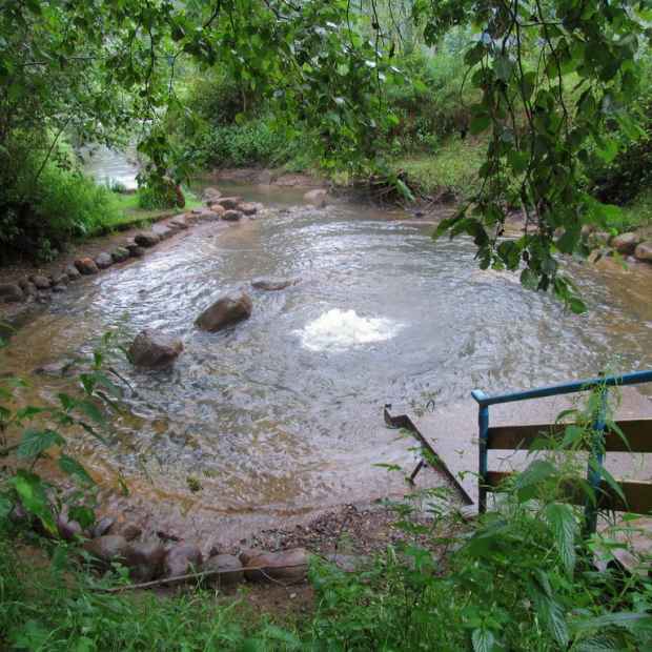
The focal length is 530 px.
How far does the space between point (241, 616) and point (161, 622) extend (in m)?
0.56

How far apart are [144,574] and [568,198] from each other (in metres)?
3.19

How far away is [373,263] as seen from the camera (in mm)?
10578

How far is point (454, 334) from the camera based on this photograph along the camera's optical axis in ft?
23.5

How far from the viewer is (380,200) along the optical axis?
16.2m

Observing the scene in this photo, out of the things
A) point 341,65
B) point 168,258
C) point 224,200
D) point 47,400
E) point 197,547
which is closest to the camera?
point 341,65

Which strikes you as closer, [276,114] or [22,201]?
[276,114]

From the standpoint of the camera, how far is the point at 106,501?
4.12 metres

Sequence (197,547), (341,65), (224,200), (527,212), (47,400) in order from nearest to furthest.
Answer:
(527,212)
(341,65)
(197,547)
(47,400)
(224,200)

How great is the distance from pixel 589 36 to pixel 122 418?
200 inches

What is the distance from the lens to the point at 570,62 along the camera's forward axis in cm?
157

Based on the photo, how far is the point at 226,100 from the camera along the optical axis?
25250 millimetres

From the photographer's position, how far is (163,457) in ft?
15.7

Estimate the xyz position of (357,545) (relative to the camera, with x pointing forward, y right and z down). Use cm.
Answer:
(343, 20, 141)

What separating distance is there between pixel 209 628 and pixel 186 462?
2753mm

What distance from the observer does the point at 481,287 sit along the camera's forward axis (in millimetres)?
8828

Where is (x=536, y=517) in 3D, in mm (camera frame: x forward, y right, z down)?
(1602, 632, 575)

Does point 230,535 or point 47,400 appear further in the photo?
point 47,400

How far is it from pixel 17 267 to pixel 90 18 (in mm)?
7208

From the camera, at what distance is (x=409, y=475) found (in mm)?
4309

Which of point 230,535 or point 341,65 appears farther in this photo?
point 230,535

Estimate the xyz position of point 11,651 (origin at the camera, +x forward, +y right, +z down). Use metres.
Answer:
(1.80, -1.06, 1.10)

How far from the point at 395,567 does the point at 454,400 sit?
361 cm
